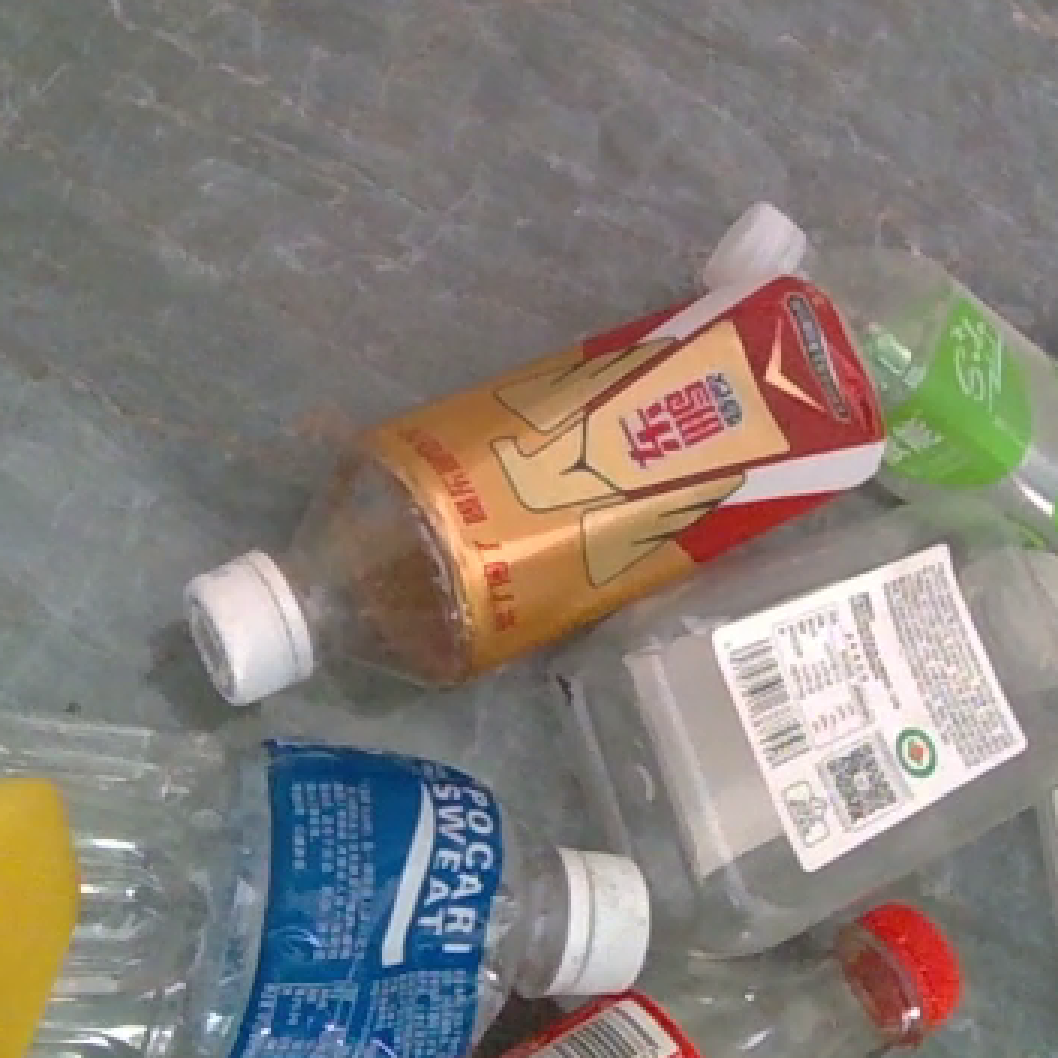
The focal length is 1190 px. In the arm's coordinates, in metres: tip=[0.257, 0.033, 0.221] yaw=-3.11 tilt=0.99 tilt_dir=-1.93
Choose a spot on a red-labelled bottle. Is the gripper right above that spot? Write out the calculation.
Red-labelled bottle: at (776, 1023)
Going straight down, the gripper lands at: (239, 870)
Gap right in the picture ≈ 0.154 m
Gap up in the picture ≈ -0.035 m
Picture right, in the arm's axes = (cos(yaw), sin(yaw)) = (cos(-3.11), sin(-3.11)) = (-1.000, -0.032)
Picture up, in the arm's axes = (-sin(yaw), cos(yaw)) = (0.032, -1.000)
Move = gap right × picture right + gap up × picture up = 0.154 × (-1.000, -0.032) + (-0.035) × (0.032, -1.000) = (-0.155, 0.030) m
New position = tip + move = (0.257, 0.033) + (-0.155, 0.030) = (0.102, 0.063) m
Distance to move = √((-0.155)² + 0.030²) = 0.158 m
Lined up (within 0.02 m)? 0.158 ≥ 0.02, so no
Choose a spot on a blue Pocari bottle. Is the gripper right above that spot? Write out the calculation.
Blue Pocari bottle: at (302, 912)
Going straight down, the gripper lands at: (239, 870)
Gap right in the picture ≈ 0.011 m
Gap up in the picture ≈ -0.007 m
Picture right, in the arm's axes = (cos(yaw), sin(yaw)) = (cos(-3.11), sin(-3.11)) = (-1.000, -0.032)
Picture up, in the arm's axes = (-sin(yaw), cos(yaw)) = (0.032, -1.000)
Move = gap right × picture right + gap up × picture up = 0.011 × (-1.000, -0.032) + (-0.007) × (0.032, -1.000) = (-0.011, 0.007) m
New position = tip + move = (0.257, 0.033) + (-0.011, 0.007) = (0.246, 0.040) m
Distance to move = √((-0.011)² + 0.007²) = 0.013 m
Lined up (within 0.02 m)? 0.013 < 0.02, so yes
